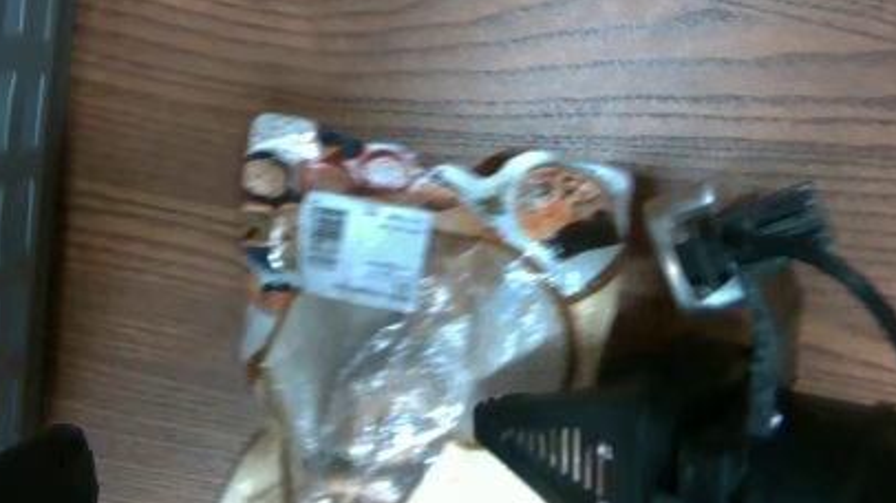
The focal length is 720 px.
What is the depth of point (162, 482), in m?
0.314
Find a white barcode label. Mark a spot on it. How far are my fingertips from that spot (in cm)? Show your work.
Where the fingertips would meet: at (456, 468), depth ≈ 9.5 cm
White barcode label: at (363, 237), depth ≈ 27.7 cm
Forward = object depth − fingertip depth = 27.7 − 9.5 = 18.2 cm
Right of the fingertips ≈ -3.8 cm
Down from the fingertips ≈ -2.5 cm
Total distance = √(forward² + right² + down²) = √(18.2² + (-3.8)² + (-2.5)²) = 18.8 cm
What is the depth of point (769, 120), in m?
0.303
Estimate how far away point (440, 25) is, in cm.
29.1
